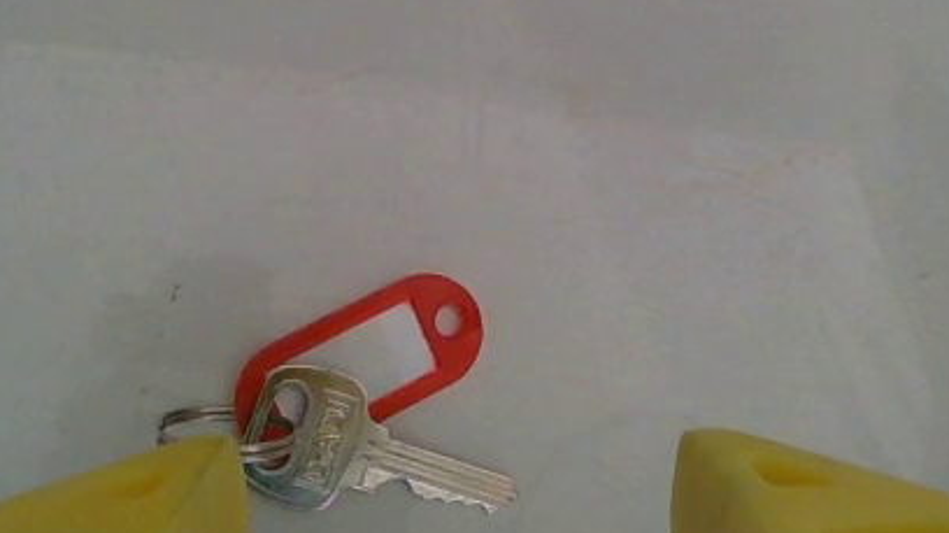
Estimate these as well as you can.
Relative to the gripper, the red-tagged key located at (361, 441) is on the left.
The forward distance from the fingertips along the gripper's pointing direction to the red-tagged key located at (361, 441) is 57 millimeters.
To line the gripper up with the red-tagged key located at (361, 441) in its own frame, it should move 17 millimeters to the left and 51 millimeters down.
